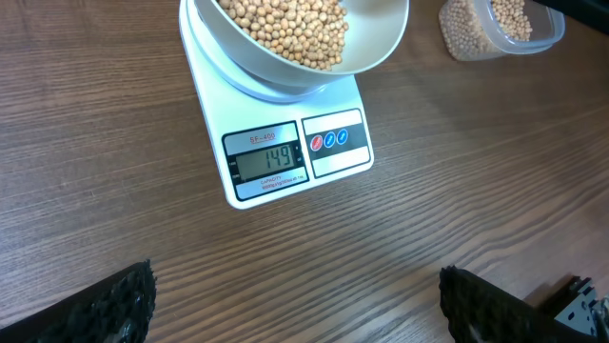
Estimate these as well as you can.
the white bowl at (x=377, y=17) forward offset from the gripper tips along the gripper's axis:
219 mm
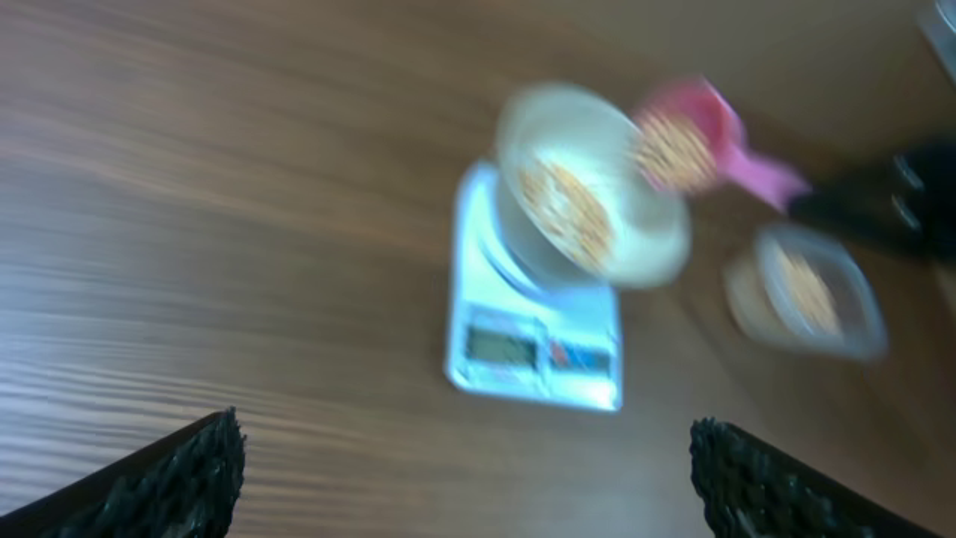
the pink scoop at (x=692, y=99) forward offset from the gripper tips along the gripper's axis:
293 mm
